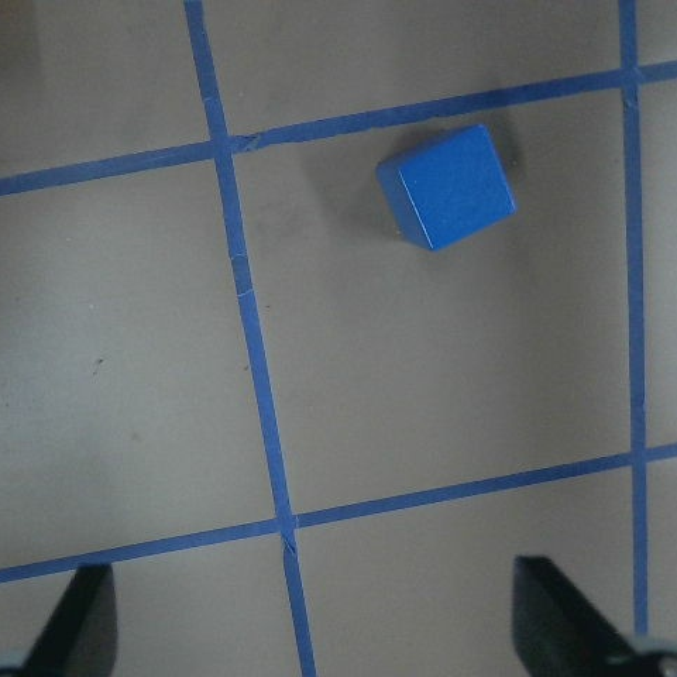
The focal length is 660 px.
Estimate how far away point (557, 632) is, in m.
0.123
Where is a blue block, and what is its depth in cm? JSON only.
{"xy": [447, 191], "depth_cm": 33.2}
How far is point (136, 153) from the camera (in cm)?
36.7
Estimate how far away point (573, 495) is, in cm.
43.7
